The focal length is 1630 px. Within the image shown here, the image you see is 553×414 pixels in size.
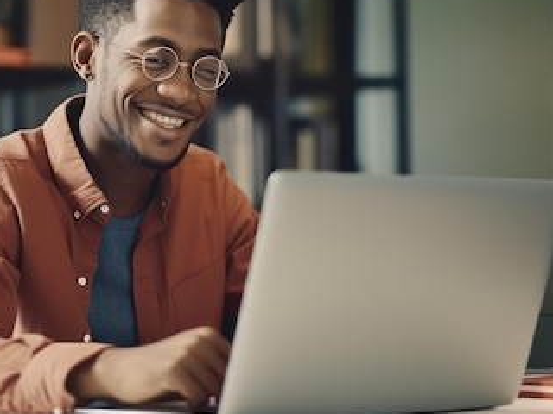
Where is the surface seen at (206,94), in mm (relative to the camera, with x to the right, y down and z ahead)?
(-93, -150, 2162)

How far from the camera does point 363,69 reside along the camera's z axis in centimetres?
526

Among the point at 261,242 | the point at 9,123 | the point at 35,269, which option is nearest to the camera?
the point at 261,242

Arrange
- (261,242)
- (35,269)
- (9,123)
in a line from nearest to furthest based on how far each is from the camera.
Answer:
(261,242), (35,269), (9,123)

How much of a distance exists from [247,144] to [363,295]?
332 cm

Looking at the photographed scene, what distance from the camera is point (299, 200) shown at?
1444mm

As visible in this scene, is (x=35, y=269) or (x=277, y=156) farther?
(x=277, y=156)

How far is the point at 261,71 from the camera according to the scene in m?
4.84

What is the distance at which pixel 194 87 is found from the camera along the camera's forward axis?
215 centimetres

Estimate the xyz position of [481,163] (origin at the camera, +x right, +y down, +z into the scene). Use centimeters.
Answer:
(69, -15, 548)

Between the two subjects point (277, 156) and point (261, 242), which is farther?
point (277, 156)

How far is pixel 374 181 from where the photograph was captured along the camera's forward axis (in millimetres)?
1511

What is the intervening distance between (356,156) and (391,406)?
356 centimetres

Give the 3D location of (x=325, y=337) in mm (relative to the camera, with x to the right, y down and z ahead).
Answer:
(46, 123, 1535)

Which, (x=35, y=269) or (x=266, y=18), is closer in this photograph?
(x=35, y=269)

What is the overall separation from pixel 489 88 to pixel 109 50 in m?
3.46

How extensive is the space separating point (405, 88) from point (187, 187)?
3.02 meters

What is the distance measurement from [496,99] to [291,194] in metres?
4.16

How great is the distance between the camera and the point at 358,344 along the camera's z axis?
1.58 metres

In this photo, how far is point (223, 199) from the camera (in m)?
2.41

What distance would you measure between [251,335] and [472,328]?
305 mm

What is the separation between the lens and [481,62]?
5509 mm

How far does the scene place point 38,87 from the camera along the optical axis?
4440 millimetres
